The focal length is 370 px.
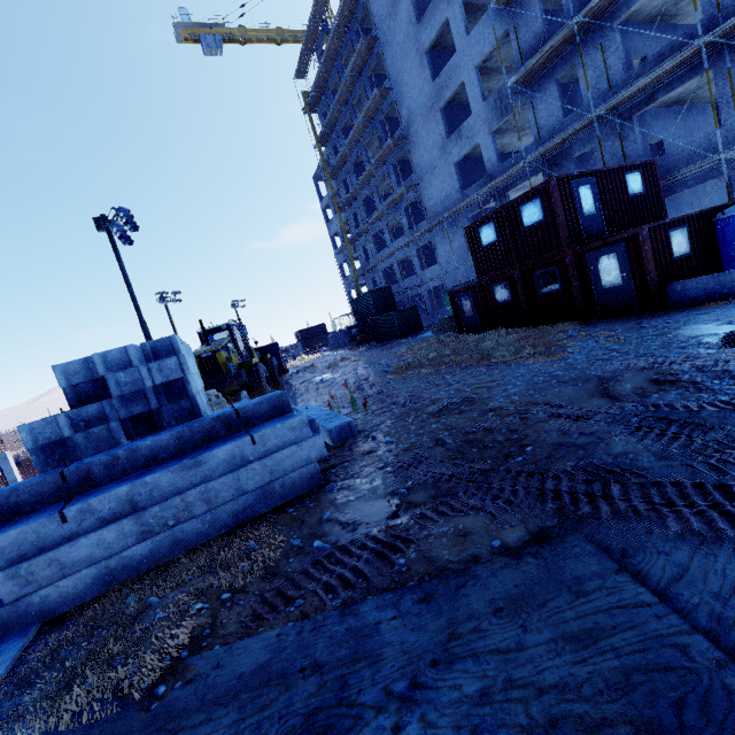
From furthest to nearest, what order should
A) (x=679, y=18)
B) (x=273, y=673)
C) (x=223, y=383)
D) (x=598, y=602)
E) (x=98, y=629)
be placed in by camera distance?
1. (x=679, y=18)
2. (x=223, y=383)
3. (x=98, y=629)
4. (x=273, y=673)
5. (x=598, y=602)

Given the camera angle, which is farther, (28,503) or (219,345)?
(219,345)

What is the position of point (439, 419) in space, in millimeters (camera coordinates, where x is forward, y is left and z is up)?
(7250, -1416, -1031)

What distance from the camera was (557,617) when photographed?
2.41m

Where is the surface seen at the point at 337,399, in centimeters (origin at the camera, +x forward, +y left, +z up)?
(1295, 107, -111)

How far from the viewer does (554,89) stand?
19.4m

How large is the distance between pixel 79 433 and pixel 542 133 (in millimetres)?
25172

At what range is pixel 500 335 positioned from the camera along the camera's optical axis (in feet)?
50.1

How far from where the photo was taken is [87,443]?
5.80m

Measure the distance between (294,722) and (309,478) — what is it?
3.58 m

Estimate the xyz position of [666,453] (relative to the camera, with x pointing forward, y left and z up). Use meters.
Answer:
(3.94, -3.21, -0.92)

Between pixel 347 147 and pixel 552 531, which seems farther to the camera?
pixel 347 147

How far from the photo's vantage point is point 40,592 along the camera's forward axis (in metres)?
4.26

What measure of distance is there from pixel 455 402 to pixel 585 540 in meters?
5.11

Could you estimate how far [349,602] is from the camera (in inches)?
125

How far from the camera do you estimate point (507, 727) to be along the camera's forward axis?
1889mm

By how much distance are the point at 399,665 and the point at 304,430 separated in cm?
375

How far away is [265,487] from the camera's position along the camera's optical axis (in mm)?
5449

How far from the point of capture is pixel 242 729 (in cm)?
227

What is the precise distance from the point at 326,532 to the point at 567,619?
2738mm

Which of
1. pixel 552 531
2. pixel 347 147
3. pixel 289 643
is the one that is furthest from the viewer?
pixel 347 147

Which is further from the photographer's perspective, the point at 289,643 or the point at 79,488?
the point at 79,488

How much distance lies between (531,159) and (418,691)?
936 inches
